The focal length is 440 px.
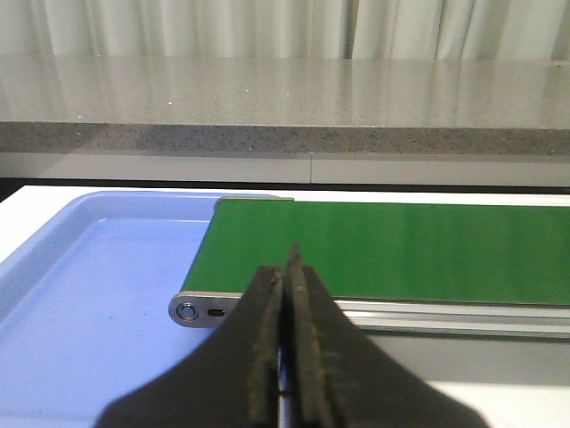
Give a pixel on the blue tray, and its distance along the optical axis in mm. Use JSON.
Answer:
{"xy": [80, 294], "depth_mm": 405}

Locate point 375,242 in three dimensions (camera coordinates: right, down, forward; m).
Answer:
(0.075, 0.040, 0.367)

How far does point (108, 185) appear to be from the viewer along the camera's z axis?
0.638 meters

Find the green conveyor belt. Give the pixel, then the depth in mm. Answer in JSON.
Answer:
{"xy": [383, 251], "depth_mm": 354}

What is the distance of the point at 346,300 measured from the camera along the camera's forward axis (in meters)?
0.299

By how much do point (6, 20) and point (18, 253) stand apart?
3.272 ft

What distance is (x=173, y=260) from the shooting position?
1.493 ft

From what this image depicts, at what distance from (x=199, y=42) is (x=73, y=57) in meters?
0.326

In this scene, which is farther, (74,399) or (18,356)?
(18,356)

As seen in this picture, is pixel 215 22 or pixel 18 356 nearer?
pixel 18 356

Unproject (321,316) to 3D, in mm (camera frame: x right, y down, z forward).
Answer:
(7, 25, 89)

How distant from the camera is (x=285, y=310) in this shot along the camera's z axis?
4.28 inches

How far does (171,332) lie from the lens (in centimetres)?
36.1

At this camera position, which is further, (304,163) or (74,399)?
(304,163)

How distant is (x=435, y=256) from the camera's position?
1.137 ft

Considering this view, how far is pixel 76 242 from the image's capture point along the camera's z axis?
1.603 ft

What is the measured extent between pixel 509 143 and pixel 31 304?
22.78 inches

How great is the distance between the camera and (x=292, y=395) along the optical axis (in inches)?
3.41

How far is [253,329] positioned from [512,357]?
13.04 inches
